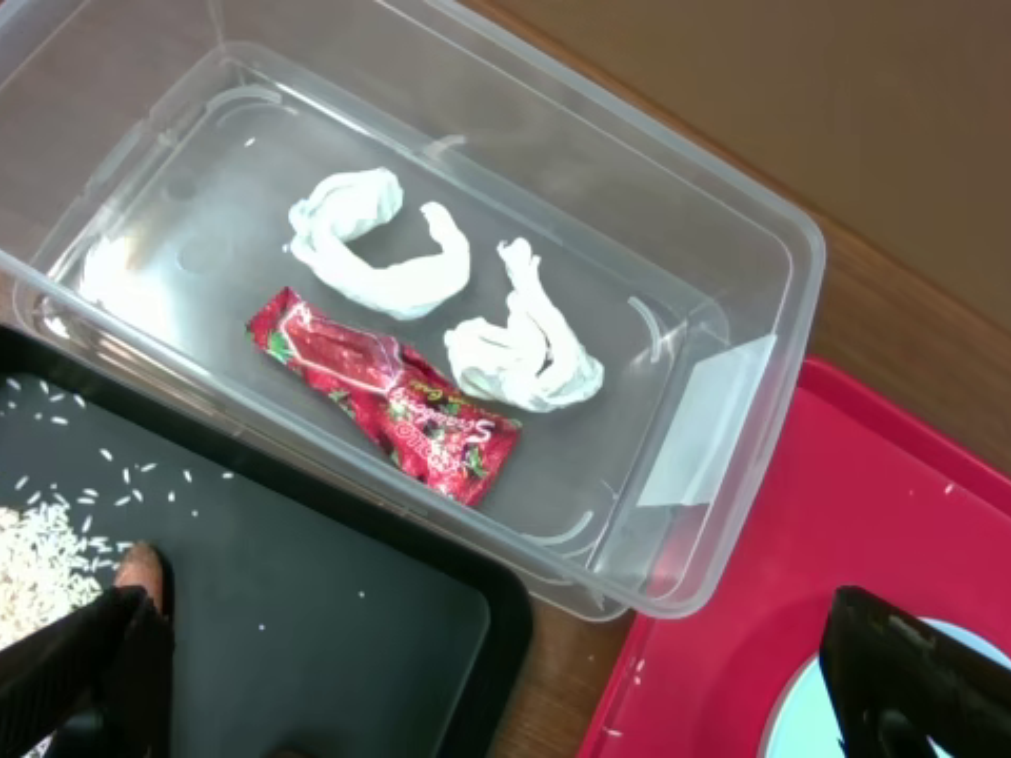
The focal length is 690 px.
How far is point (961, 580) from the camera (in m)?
0.381
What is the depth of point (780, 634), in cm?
34.8
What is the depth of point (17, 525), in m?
0.285
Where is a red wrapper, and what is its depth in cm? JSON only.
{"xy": [445, 441], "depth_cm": 32.2}
